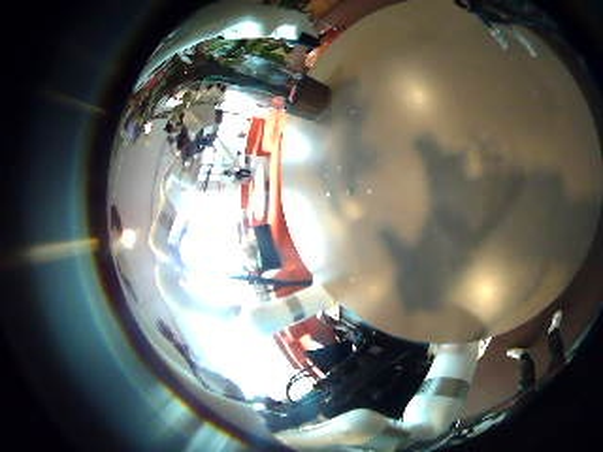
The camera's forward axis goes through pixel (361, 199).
distance between the surface at <325, 238> and the surface at <358, 249>	11 cm
distance between the surface at <274, 191> and the surface at <317, 198>	75 cm
distance between the surface at <447, 249> and the surface at <398, 223>	8 cm
the surface at <447, 249> depth (from camera)	17 cm
estimated depth of the surface at <274, 191>	90 cm
the surface at <325, 238> distance to camera	33 cm
the surface at <398, 223> distance to camera	21 cm
